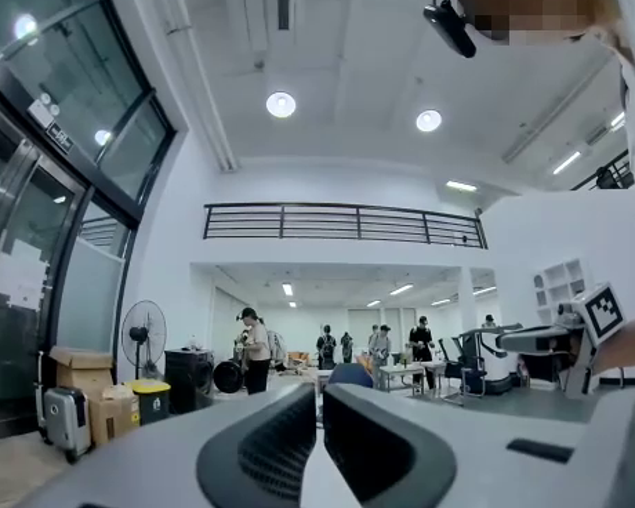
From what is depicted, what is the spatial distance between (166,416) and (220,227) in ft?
11.28

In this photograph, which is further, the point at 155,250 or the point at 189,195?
the point at 189,195

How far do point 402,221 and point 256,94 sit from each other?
4.14 metres

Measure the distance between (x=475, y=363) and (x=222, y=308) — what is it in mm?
5573

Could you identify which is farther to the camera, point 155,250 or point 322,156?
point 322,156

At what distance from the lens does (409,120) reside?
467.3 centimetres

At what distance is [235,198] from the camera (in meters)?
4.39

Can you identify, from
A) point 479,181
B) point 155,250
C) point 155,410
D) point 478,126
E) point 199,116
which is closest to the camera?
point 155,410

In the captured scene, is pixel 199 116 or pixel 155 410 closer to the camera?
pixel 155 410

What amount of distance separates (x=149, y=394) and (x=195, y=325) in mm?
2288

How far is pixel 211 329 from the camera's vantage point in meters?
4.23

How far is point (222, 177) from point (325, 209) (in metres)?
2.56

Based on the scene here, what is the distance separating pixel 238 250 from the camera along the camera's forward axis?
148.45 inches

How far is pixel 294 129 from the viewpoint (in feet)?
16.33

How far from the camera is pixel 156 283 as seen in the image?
254.3cm

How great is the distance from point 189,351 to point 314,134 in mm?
5338

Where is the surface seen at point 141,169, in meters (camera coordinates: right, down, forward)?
(-2.727, -1.426, 2.639)

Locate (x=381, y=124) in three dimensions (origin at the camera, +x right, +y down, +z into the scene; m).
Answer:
(1.605, -3.321, 4.877)

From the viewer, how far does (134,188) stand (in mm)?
2519

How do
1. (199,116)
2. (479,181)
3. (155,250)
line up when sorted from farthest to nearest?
1. (479,181)
2. (199,116)
3. (155,250)

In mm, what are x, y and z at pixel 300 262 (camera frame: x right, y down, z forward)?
(-315, 159, 3780)

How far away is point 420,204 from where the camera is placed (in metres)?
4.72

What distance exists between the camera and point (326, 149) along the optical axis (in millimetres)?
5165
